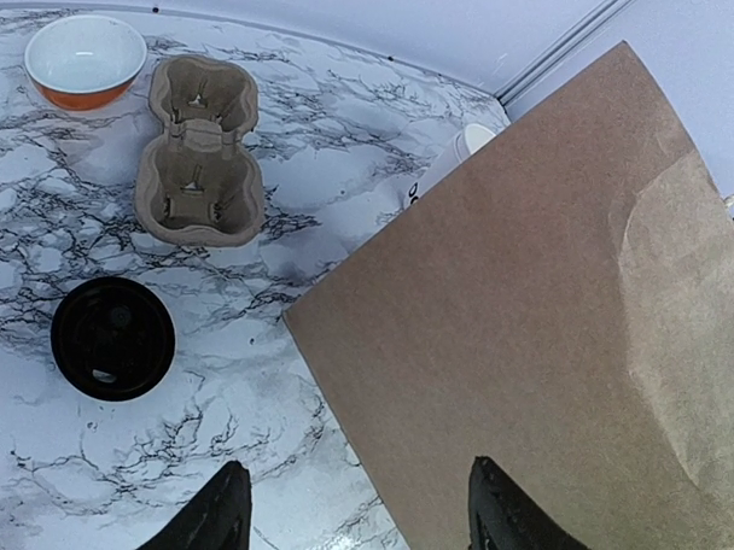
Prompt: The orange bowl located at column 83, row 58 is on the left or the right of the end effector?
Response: left

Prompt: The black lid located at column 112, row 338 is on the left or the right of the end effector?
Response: left

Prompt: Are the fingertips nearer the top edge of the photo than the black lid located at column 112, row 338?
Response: no

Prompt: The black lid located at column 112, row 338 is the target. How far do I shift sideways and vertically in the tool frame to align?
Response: left by 17.5 cm; down by 6.5 cm

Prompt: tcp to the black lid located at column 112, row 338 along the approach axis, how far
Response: 14.8 cm

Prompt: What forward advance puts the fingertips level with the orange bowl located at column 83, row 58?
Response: 29.9 cm

